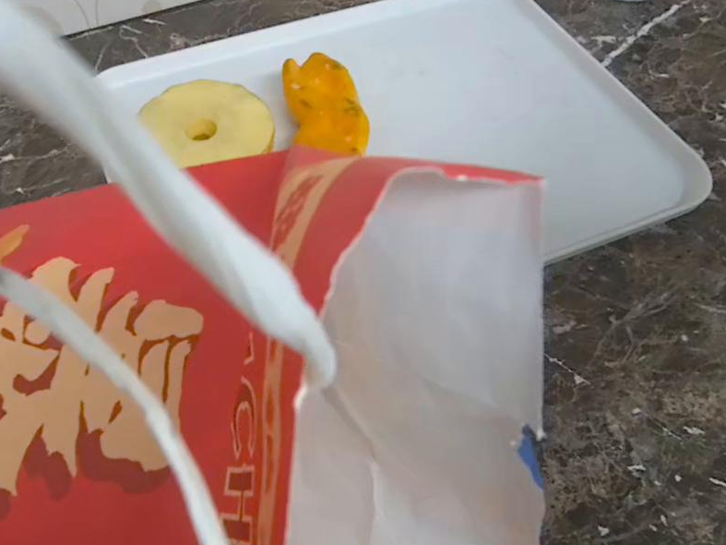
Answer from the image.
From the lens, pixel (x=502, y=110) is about 0.49 meters away.
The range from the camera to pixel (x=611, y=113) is 0.50 meters.
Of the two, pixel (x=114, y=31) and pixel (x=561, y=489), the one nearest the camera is pixel (x=561, y=489).
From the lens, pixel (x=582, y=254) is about 0.42 meters away.
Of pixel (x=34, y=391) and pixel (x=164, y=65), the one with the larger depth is pixel (x=164, y=65).
